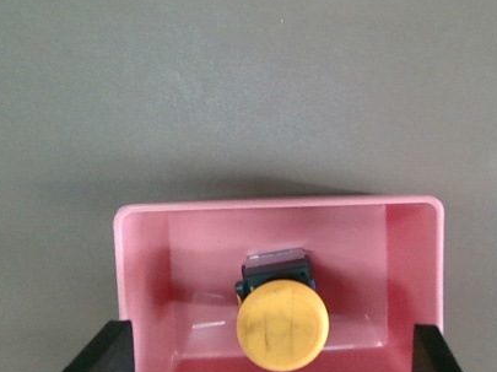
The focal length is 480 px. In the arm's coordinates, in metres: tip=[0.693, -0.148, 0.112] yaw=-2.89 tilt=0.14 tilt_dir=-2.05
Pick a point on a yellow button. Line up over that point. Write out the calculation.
Yellow button: at (281, 327)
Where the gripper would land: (274, 304)
Offset right in the picture ≈ 0.003 m
Offset up in the picture ≈ -0.009 m
Picture right, in the arm's axes = (cos(yaw), sin(yaw)) = (cos(-2.89), sin(-2.89)) = (-0.969, -0.249)
Picture up, in the arm's axes = (-sin(yaw), cos(yaw)) = (0.249, -0.969)
Move = offset right * picture right + offset up * picture up = 0.003 * (-0.969, -0.249) + (-0.009) * (0.249, -0.969) = (-0.005, 0.008) m
New position = tip + move = (0.693, -0.148) + (-0.005, 0.008) = (0.688, -0.140) m
Length of the move = sqrt((-0.005)^2 + 0.008^2) = 0.009 m
Lined up before moving (within 0.02 m)? 0.009 < 0.02, so yes
